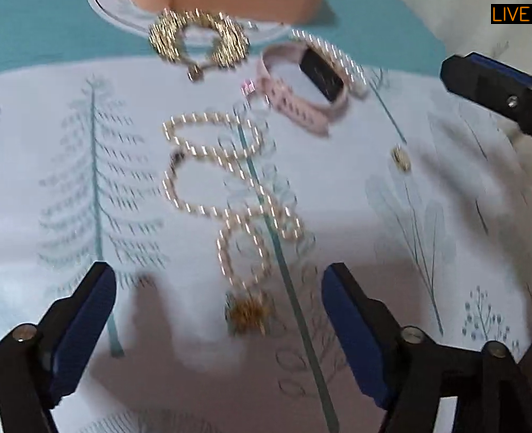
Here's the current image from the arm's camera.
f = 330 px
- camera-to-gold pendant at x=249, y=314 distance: 14.6 cm
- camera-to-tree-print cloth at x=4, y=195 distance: 12.6 cm
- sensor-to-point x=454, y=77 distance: 12.4 cm
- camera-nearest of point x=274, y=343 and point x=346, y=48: point x=274, y=343
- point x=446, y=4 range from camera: 34.0 cm
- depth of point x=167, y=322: 13.3 cm
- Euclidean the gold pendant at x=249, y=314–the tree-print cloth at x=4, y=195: 13.6 cm
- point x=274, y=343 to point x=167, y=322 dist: 4.9 cm
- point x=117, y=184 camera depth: 15.0 cm
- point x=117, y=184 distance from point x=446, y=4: 47.9 cm
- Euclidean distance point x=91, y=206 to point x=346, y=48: 25.2 cm
